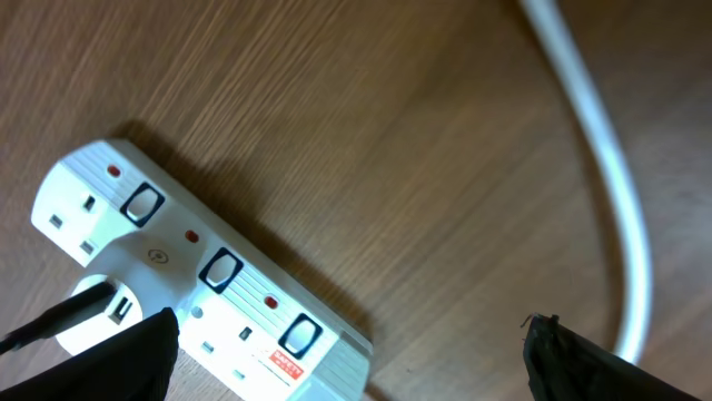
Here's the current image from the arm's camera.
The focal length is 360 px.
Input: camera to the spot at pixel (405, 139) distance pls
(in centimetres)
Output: 18.2 cm
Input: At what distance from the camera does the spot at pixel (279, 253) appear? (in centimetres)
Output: 20.3 cm
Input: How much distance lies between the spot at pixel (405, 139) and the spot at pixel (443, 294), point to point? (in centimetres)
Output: 8.5 cm
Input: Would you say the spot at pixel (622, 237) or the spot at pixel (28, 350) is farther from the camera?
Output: the spot at pixel (28, 350)
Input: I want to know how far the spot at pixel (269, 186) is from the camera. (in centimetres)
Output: 19.7 cm
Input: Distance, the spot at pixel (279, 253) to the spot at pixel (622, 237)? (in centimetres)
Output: 17.6 cm
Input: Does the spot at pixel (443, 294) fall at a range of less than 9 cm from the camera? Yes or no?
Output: no
